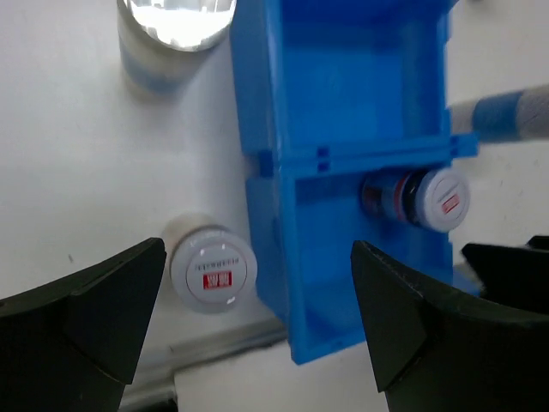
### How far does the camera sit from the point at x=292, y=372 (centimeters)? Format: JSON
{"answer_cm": 38.2}

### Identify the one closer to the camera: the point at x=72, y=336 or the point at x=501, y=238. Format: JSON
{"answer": "point at x=72, y=336"}

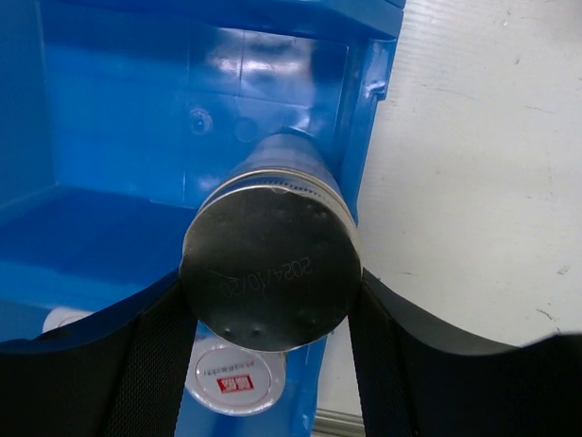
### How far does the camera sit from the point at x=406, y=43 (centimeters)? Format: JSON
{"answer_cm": 22.9}

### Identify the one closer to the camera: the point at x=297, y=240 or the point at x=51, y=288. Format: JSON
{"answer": "point at x=297, y=240"}

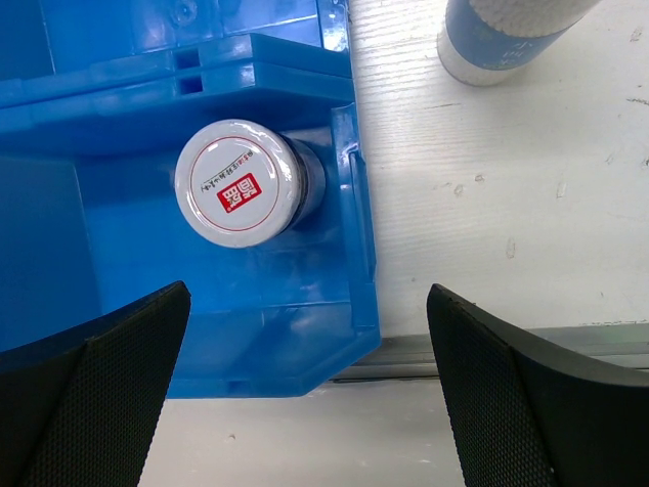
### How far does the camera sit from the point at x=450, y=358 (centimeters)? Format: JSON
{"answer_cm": 12.4}

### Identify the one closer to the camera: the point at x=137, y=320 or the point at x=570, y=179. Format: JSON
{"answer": "point at x=137, y=320"}

